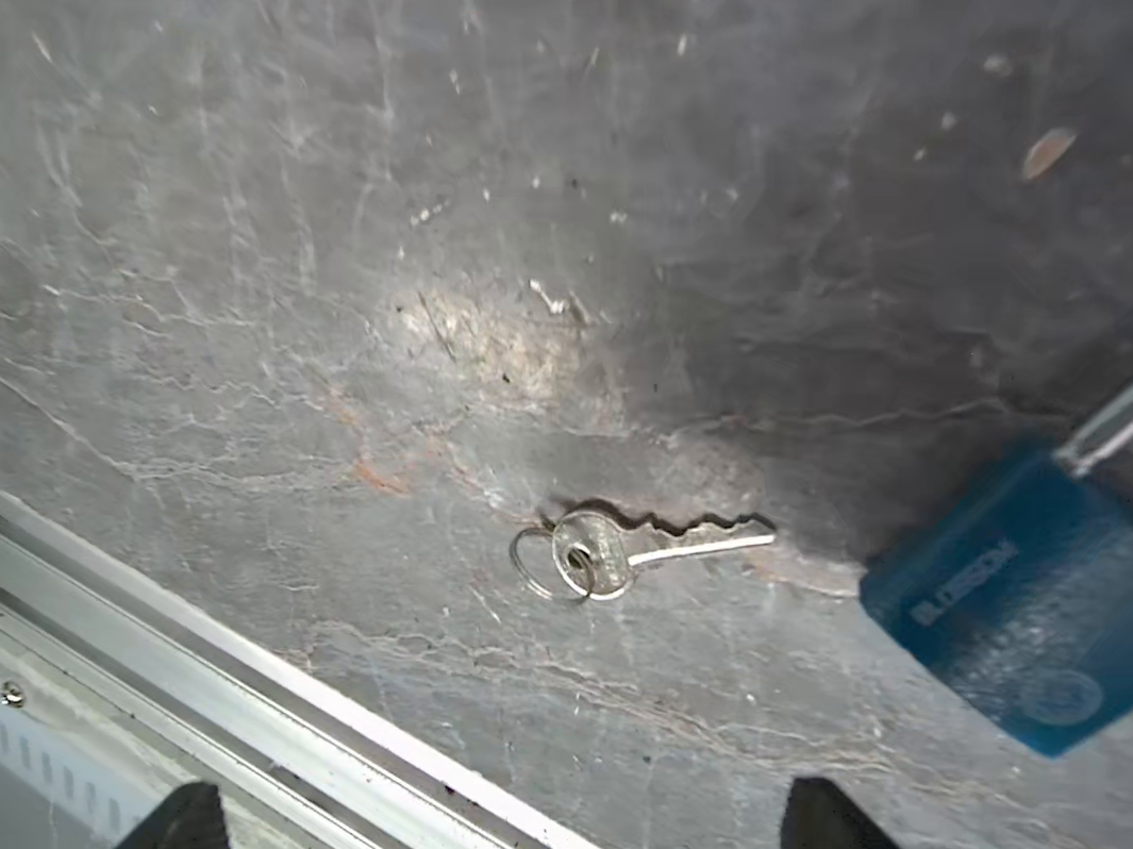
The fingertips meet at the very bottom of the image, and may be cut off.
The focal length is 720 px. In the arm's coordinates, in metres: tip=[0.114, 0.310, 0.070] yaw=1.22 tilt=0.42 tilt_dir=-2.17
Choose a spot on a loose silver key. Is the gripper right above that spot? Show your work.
Loose silver key: pixel (609, 554)
Going straight down, the gripper lands at: (616, 589)
Error right in the image: about -0.002 m
Error up in the image: about 0.008 m
Image right, in the arm's axes = (cos(yaw), sin(yaw)) = (cos(1.22), sin(1.22)) = (0.344, 0.939)
Image up, in the arm's axes = (-sin(yaw), cos(yaw)) = (-0.939, 0.344)
Move = error right * image right + error up * image up = -0.002 * (0.344, 0.939) + 0.008 * (-0.939, 0.344) = (-0.008, 0.001) m
Target = tip + move = (0.114, 0.310) + (-0.008, 0.001) = (0.106, 0.311) m
Length of the move = sqrt((-0.008)^2 + 0.001^2) = 0.008 m
Lined up (within 0.02 m)? 0.008 < 0.02, so yes
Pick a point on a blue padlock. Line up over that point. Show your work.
Blue padlock: pixel (1075, 588)
Going straight down, the gripper lands at: (616, 589)
Error right in the image: about 0.069 m
Error up in the image: about 0.025 m
Image right, in the arm's axes = (cos(yaw), sin(yaw)) = (cos(1.22), sin(1.22)) = (0.344, 0.939)
Image up, in the arm's axes = (-sin(yaw), cos(yaw)) = (-0.939, 0.344)
Move = error right * image right + error up * image up = 0.069 * (0.344, 0.939) + 0.025 * (-0.939, 0.344) = (0.000, 0.073) m
Target = tip + move = (0.114, 0.310) + (0.000, 0.073) = (0.114, 0.383) m
Length of the move = sqrt(0.000^2 + 0.073^2) = 0.073 m
Lined up before moving (within 0.02 m)? 0.073 >= 0.02, so no
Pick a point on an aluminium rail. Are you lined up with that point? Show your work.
Aluminium rail: pixel (339, 711)
Going straight down, the gripper lands at: (616, 589)
Error right in the image: about -0.073 m
Error up in the image: about -0.056 m
Image right, in the arm's axes = (cos(yaw), sin(yaw)) = (cos(1.22), sin(1.22)) = (0.344, 0.939)
Image up, in the arm's axes = (-sin(yaw), cos(yaw)) = (-0.939, 0.344)
Move = error right * image right + error up * image up = -0.073 * (0.344, 0.939) + (-0.056) * (-0.939, 0.344) = (0.027, -0.088) m
Target = tip + move = (0.114, 0.310) + (0.027, -0.088) = (0.141, 0.222) m
Length of the move = sqrt(0.027^2 + (-0.088)^2) = 0.092 m
Lined up (within 0.02 m)? 0.092 >= 0.02, so no
